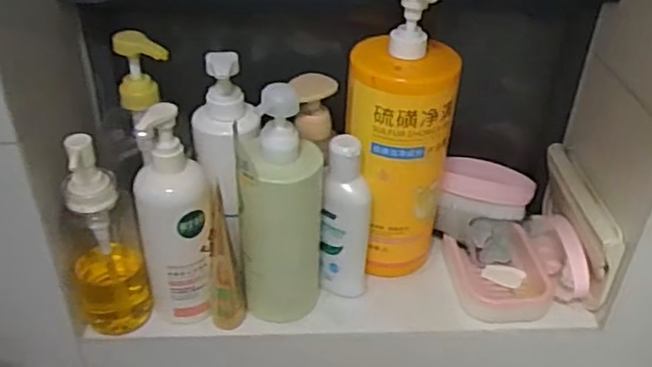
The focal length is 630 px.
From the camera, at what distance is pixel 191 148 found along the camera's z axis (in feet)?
2.058

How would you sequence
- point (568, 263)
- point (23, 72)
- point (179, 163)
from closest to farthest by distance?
point (23, 72) < point (179, 163) < point (568, 263)

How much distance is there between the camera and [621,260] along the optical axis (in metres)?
0.606

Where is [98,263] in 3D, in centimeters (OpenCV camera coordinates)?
(-22.6, 8.0, 62.4)

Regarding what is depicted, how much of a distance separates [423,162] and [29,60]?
1.205 feet

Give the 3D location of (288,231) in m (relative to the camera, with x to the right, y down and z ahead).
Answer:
(-0.036, 0.047, 0.608)

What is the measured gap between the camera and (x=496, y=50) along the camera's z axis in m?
0.842

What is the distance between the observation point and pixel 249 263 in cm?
62.5

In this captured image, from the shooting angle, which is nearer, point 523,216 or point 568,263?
point 568,263

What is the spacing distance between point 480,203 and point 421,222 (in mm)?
82

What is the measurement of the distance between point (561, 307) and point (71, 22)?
1.881 feet

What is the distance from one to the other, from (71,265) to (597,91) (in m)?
0.557

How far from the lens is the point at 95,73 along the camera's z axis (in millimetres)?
673

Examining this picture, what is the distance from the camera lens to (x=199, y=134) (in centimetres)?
61.1

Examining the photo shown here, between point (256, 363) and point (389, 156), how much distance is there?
2.280 ft

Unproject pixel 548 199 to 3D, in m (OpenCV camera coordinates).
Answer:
(0.275, 0.020, 0.782)

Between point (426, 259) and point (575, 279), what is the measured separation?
0.519ft

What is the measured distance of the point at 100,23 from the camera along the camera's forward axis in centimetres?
67.5

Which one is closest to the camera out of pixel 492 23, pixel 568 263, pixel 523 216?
pixel 568 263

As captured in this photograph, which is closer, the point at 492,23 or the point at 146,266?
the point at 146,266

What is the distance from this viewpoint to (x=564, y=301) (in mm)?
661

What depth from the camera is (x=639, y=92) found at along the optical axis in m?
0.590

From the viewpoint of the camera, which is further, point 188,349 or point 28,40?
point 188,349
